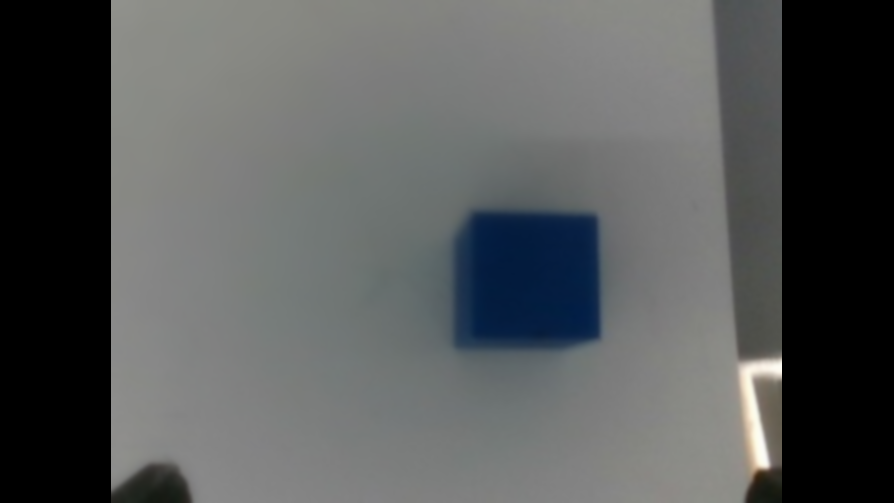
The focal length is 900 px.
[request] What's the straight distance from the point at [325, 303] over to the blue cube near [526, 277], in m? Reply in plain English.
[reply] The distance separating the point at [325, 303] and the blue cube near [526, 277] is roughly 0.091 m.
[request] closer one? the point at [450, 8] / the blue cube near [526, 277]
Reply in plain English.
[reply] Comparing how far the point at [450, 8] and the blue cube near [526, 277] are from the camera, the nearer is the blue cube near [526, 277].
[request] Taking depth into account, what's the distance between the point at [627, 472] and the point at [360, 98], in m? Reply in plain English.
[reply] The point at [360, 98] lies at a distance from the point at [627, 472] of about 0.197 m.
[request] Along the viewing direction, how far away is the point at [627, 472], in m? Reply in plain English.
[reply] Looking through the camera, the point at [627, 472] is about 0.378 m away.
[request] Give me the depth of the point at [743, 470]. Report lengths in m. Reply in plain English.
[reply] The estimated depth of the point at [743, 470] from the camera is 0.383 m.
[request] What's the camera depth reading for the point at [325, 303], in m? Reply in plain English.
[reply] Judging by eye, the point at [325, 303] is 0.376 m from the camera.
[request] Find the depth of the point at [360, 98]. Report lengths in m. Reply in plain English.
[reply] The photo places the point at [360, 98] at a depth of 0.397 m.
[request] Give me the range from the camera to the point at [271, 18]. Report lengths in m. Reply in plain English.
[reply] Relative to the camera, the point at [271, 18] sits at a depth of 0.401 m.
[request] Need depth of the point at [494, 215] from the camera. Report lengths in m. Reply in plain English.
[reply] The estimated depth of the point at [494, 215] from the camera is 0.339 m.
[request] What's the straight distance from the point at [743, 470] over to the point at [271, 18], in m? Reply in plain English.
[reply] The direct distance between the point at [743, 470] and the point at [271, 18] works out to 0.282 m.
